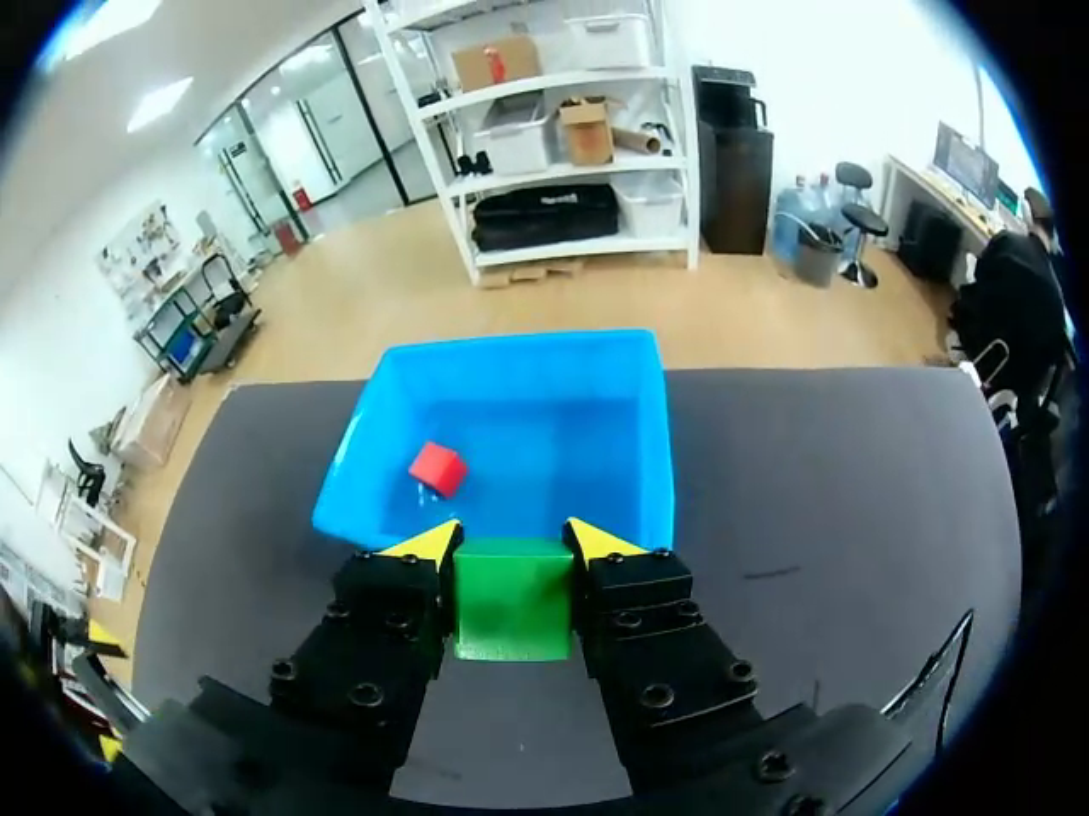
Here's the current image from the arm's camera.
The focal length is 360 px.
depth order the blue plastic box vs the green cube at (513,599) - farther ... The blue plastic box
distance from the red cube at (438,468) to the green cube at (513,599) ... 18.5 cm
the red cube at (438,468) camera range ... 26.1 cm
